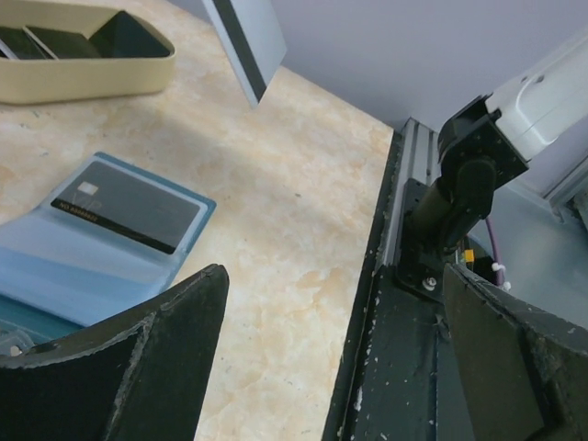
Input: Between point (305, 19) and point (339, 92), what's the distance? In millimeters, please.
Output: 129 mm
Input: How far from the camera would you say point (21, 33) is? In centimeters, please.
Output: 38.7 cm
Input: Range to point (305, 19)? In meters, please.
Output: 0.646 m
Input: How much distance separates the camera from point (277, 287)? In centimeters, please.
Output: 32.0 cm
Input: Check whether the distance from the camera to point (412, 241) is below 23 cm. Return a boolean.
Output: false
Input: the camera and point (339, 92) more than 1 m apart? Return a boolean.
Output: false
